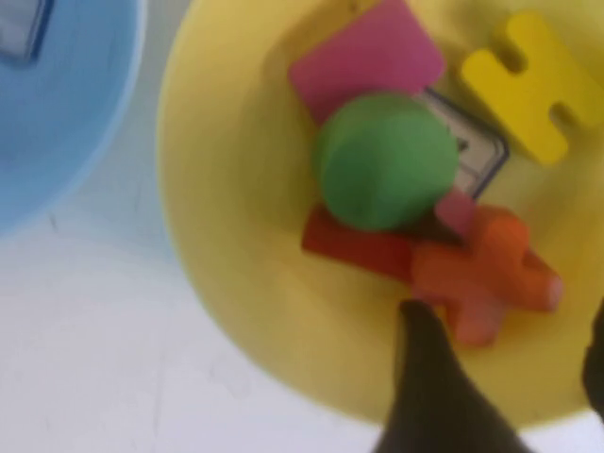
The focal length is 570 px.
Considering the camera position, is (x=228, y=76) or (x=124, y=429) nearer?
(x=228, y=76)

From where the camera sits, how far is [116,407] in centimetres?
18.0

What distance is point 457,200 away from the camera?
13.9 centimetres

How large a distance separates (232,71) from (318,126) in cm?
2.5

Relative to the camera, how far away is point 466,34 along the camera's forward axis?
5.55 inches

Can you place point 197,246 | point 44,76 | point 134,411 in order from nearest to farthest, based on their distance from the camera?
point 197,246 → point 44,76 → point 134,411

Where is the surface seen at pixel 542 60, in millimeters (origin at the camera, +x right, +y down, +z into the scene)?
(58, -40, 134)

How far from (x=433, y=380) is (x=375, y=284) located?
75 mm

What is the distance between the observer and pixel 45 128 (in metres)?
0.15

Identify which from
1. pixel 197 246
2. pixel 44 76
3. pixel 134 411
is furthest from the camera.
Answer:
pixel 134 411

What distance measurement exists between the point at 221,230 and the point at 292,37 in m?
0.05

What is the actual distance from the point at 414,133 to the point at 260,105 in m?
0.04

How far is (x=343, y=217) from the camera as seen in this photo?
0.447ft

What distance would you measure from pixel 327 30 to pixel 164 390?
0.379ft

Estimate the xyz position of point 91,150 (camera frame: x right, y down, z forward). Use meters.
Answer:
(-0.041, -0.017, 0.116)

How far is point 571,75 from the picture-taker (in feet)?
0.44

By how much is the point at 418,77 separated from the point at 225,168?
0.05 meters

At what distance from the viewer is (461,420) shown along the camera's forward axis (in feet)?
0.24

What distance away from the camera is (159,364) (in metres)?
0.17

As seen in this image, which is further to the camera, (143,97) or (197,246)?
(143,97)

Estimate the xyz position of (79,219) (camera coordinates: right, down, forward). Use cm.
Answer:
(-6.1, -0.4, 16.3)

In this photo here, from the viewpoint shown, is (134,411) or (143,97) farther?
(134,411)

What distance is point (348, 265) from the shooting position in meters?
0.16
